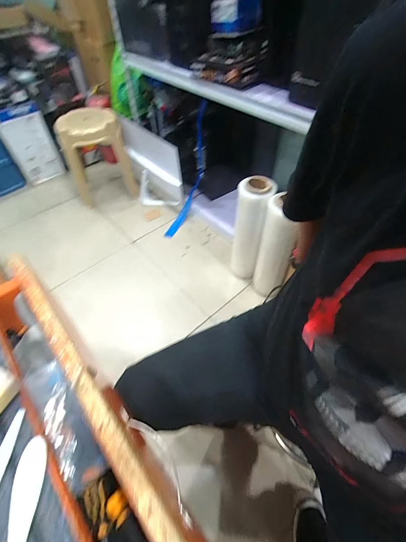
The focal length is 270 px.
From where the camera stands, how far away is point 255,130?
4.726 feet

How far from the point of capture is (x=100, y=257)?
135.3 centimetres

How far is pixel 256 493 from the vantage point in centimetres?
80.4

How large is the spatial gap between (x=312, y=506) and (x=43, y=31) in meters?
2.38

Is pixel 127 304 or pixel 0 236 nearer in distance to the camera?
pixel 127 304

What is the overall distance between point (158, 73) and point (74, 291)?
1046mm

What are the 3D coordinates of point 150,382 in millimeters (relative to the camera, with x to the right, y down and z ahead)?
(-100, 210, 505)

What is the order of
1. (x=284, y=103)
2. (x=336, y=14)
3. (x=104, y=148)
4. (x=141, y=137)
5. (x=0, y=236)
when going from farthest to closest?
(x=104, y=148), (x=0, y=236), (x=141, y=137), (x=284, y=103), (x=336, y=14)

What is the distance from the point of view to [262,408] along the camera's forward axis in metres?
0.47

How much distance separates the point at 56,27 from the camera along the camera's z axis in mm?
1437

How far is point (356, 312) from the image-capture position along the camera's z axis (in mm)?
242

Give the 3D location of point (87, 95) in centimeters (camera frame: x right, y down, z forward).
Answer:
(-75.5, -114.4, 168.1)

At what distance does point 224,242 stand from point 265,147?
655 mm

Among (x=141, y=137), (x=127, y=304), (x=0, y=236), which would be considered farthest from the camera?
(x=0, y=236)

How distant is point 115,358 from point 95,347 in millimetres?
100

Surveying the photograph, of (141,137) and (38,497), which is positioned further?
(141,137)

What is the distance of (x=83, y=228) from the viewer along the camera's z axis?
148.3cm

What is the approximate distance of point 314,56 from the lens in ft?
2.16

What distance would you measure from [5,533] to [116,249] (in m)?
1.28

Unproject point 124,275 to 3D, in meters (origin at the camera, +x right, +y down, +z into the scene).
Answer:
(-0.386, 0.022, 1.295)

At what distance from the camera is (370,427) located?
0.27 m

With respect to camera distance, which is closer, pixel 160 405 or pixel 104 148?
pixel 160 405

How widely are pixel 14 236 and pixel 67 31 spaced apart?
1.25m
